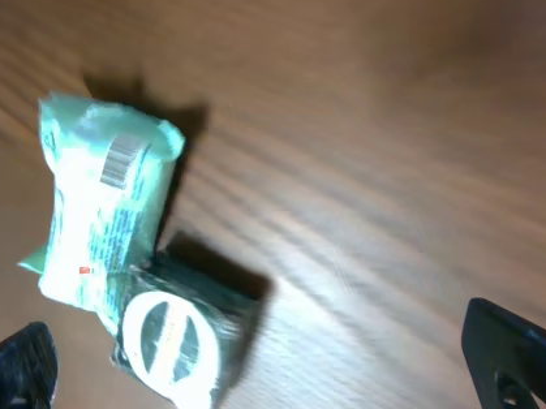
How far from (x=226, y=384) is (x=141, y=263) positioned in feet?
0.235

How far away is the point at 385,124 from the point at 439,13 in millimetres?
42

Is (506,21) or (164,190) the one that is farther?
(164,190)

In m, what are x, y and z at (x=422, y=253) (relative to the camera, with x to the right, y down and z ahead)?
(0.059, 0.019, 0.172)

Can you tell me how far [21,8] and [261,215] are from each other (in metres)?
0.186

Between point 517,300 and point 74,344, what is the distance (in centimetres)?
26.2

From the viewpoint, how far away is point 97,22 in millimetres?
211

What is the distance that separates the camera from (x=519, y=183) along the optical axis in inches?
6.01

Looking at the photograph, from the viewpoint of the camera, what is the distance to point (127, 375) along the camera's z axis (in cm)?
26.6

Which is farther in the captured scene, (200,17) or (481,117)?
(200,17)

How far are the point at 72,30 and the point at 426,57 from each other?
0.594ft

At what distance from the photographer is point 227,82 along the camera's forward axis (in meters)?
0.189

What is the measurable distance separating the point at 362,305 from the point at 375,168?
0.198ft

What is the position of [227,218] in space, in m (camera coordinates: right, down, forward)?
(-0.023, 0.007, 0.206)

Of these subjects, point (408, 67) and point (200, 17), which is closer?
point (408, 67)

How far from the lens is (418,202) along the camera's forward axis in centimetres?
16.8

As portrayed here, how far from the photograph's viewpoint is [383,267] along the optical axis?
18.0 cm

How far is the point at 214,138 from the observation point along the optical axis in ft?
0.652

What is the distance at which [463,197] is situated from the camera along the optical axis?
16.1cm

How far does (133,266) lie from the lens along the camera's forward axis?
203 mm

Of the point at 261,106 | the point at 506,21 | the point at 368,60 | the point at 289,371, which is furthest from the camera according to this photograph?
the point at 289,371

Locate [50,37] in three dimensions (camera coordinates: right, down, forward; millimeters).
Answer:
(-125, -94, 227)

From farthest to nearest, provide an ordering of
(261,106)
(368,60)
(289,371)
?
(289,371)
(261,106)
(368,60)
